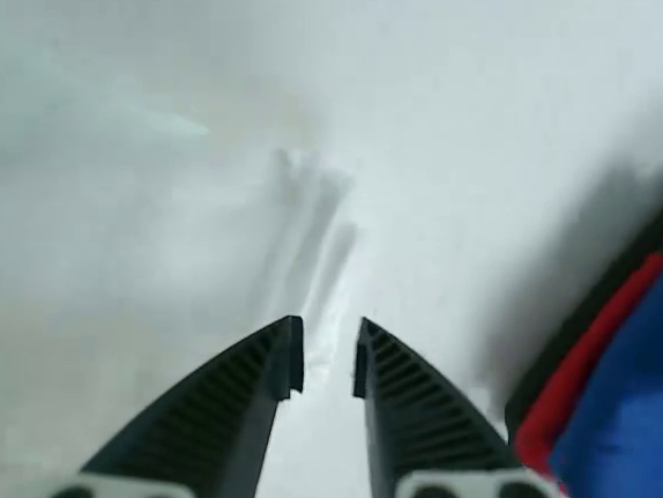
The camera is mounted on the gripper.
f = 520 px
pixel (74, 447) camera depth:
22 centimetres
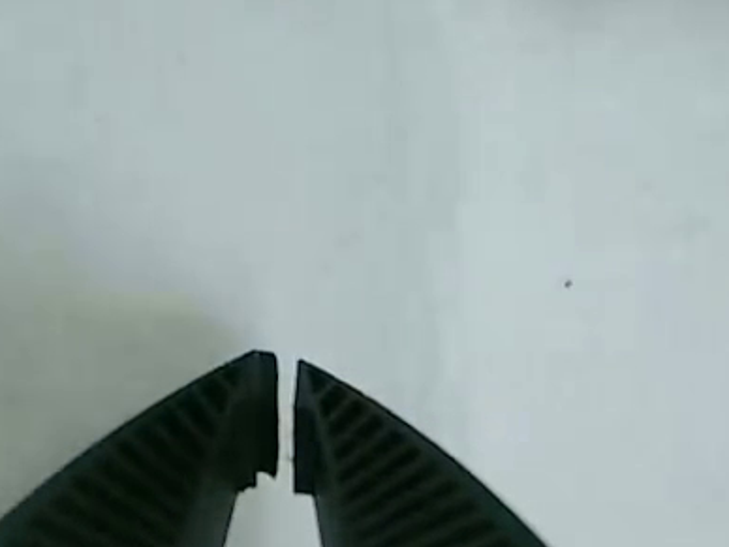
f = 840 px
pixel (705, 130) camera depth:
15 centimetres
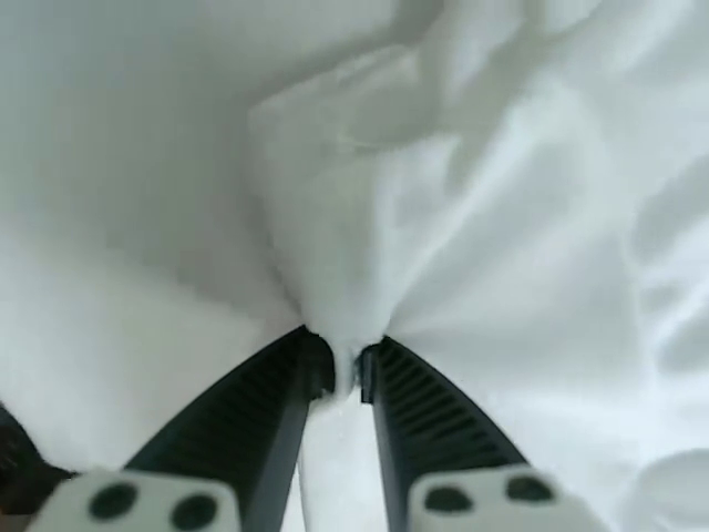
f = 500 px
pixel (217, 78) camera depth:
9 centimetres
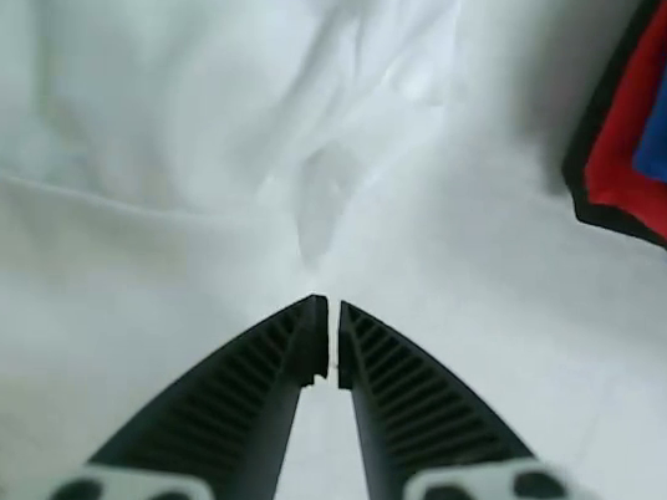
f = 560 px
pixel (278, 200) camera depth:
17 centimetres
